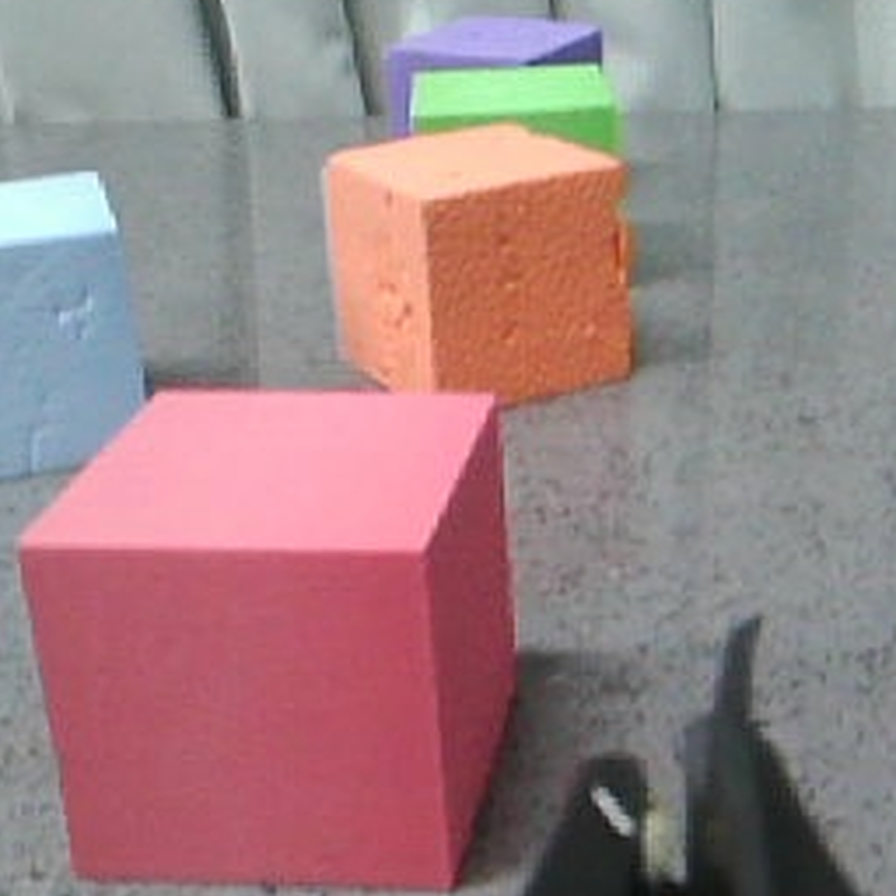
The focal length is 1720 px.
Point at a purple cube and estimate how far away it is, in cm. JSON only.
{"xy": [491, 40], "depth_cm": 62.1}
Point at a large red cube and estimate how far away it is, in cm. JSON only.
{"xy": [264, 582], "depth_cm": 25.3}
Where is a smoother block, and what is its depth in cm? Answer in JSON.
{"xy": [474, 239], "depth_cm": 43.3}
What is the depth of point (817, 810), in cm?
28.8
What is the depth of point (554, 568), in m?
0.370
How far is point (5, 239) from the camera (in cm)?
40.7
